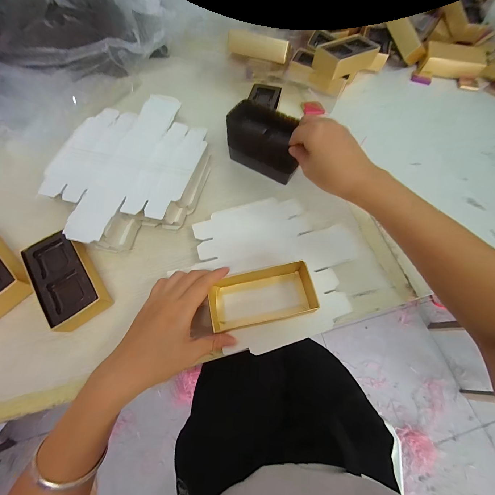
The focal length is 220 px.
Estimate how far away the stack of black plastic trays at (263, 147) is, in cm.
34.5
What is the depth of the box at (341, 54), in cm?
41.7
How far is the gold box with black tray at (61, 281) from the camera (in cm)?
27.3
